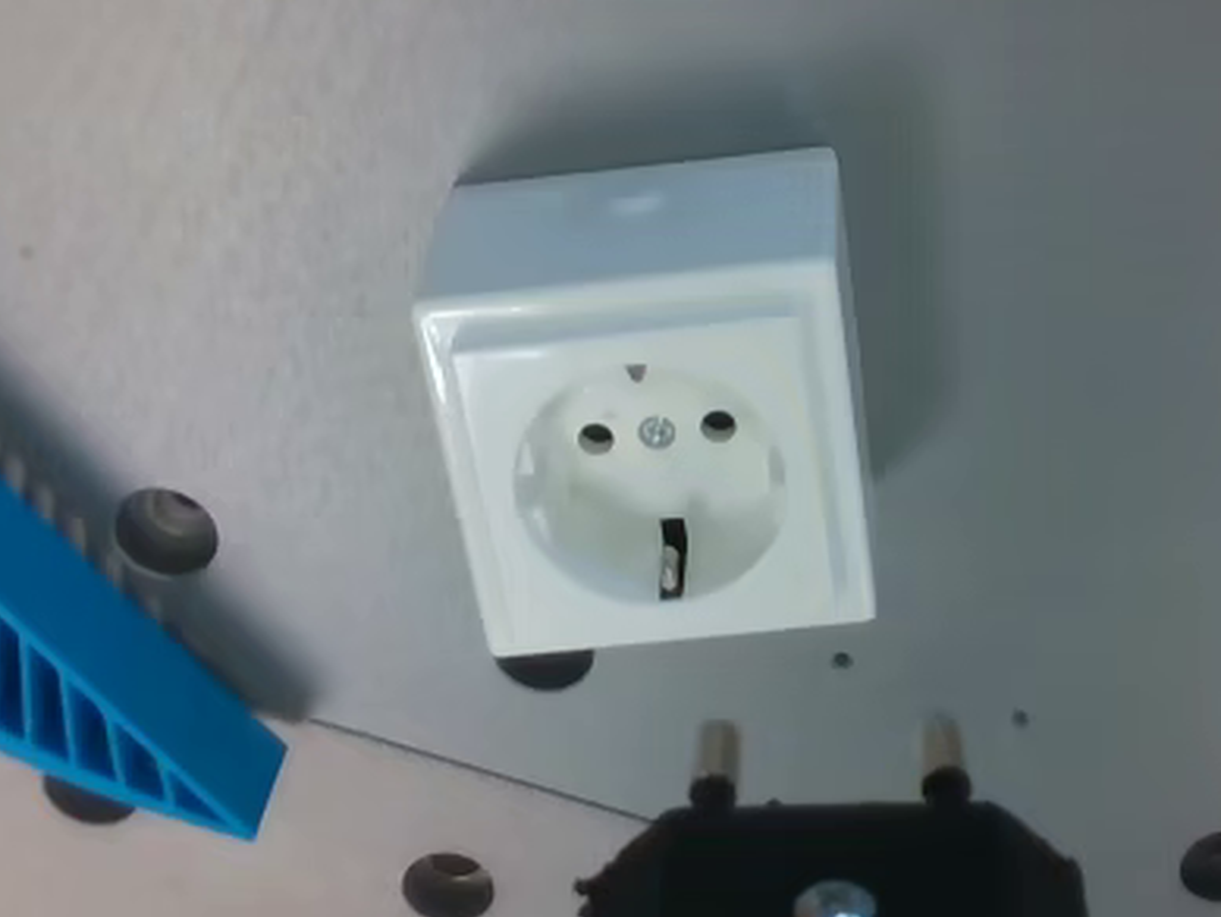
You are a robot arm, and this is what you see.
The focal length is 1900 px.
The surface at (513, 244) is 2.7 cm above the work surface.
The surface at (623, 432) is 3.4 cm above the work surface.
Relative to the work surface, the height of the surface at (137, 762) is 2.9 cm.
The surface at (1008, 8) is 0.0 cm above the work surface.
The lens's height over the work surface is 29.2 cm.
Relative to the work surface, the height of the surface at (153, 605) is 0.0 cm.
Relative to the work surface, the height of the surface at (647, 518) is 3.5 cm.
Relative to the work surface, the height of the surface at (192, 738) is 2.5 cm.
